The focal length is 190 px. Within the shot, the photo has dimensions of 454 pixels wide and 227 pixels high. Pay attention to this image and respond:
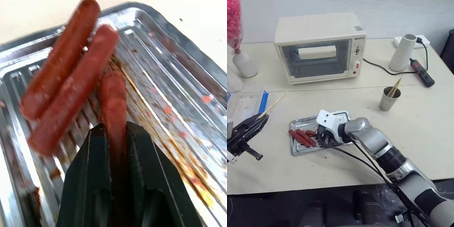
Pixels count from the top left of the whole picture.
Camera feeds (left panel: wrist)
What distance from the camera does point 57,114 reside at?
0.094m

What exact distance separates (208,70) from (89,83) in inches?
2.87

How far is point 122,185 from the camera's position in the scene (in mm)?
76

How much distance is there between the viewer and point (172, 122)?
0.367ft

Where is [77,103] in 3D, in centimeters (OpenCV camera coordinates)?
(-1.9, -0.5, 9.8)

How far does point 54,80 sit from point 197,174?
3.59 inches

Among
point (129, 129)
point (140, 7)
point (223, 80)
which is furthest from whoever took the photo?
point (140, 7)

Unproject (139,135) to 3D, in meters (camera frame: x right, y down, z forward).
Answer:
(0.011, 0.009, 0.079)

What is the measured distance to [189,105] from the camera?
116 millimetres

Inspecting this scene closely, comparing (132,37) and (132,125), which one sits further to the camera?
(132,37)

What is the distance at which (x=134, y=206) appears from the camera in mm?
65

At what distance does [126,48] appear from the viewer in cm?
13.9

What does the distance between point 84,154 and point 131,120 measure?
50 millimetres

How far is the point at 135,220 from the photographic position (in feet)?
0.214

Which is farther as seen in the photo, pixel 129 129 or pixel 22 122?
pixel 22 122

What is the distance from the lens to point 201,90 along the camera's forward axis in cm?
11.8

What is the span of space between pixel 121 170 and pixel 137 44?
98mm
